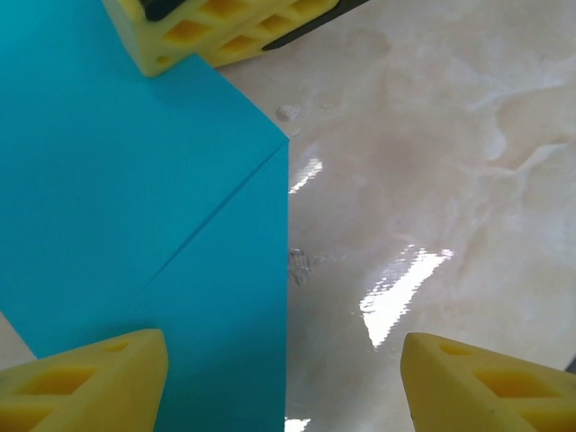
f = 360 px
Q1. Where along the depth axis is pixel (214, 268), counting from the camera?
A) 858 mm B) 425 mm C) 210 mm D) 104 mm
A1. D

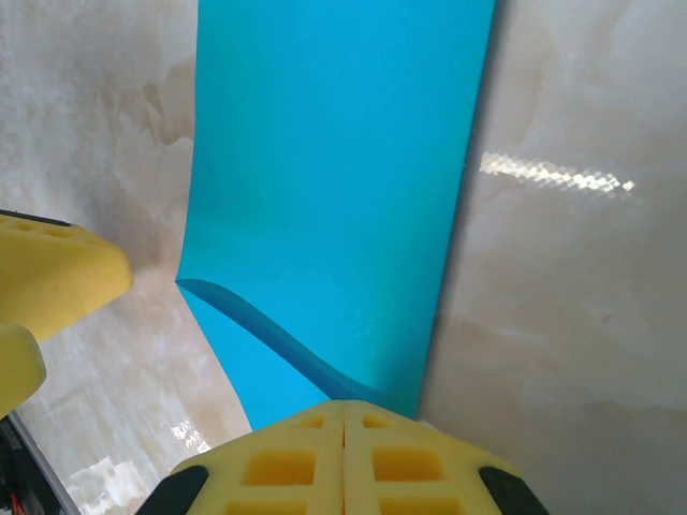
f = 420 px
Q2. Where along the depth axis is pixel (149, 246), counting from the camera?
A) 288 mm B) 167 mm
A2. B

